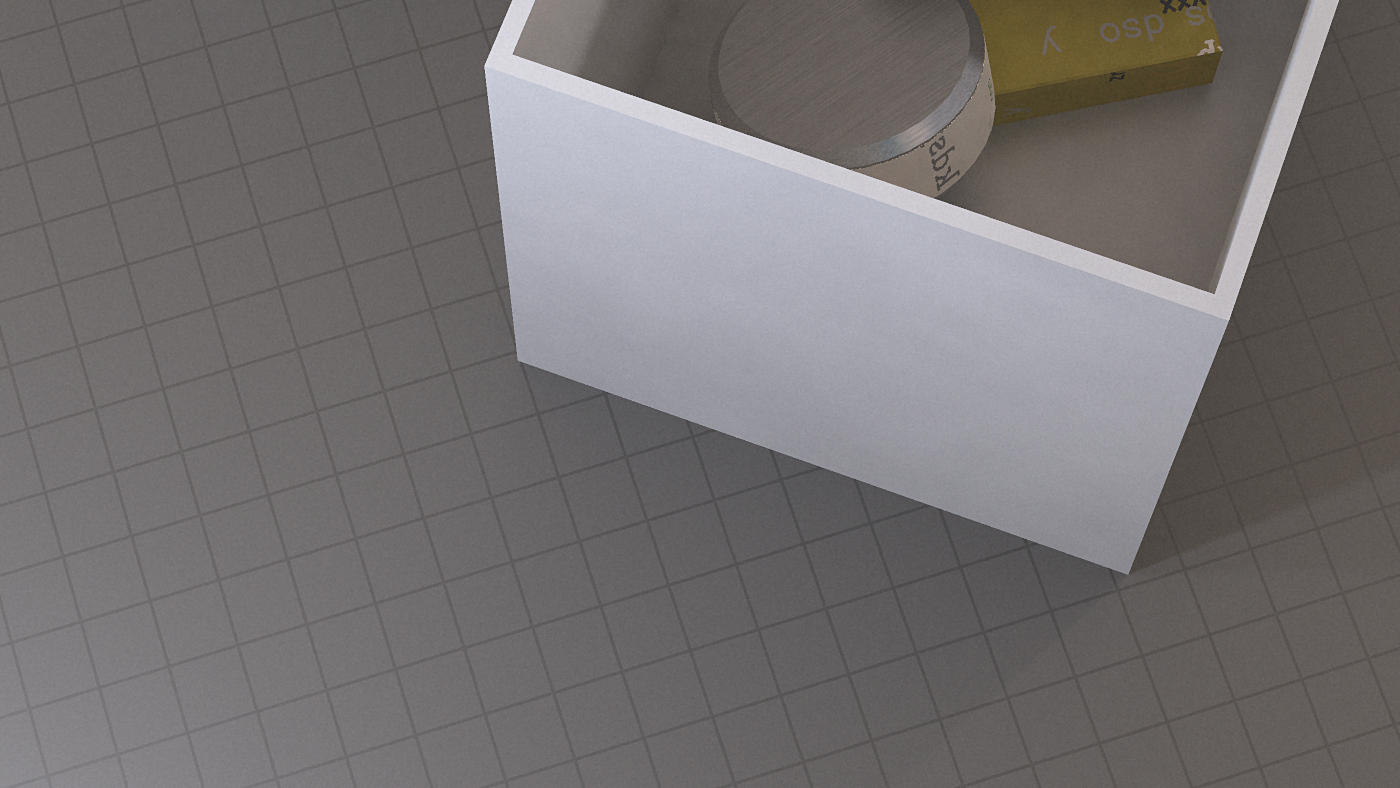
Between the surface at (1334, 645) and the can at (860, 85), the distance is 22.3 cm.
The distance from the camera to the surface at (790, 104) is 112.4 cm.
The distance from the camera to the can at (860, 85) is 112.3 cm.
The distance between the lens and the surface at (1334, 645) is 113.8 cm.
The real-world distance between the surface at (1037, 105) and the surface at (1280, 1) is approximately 9.1 cm.
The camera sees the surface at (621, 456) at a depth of 115.7 cm.
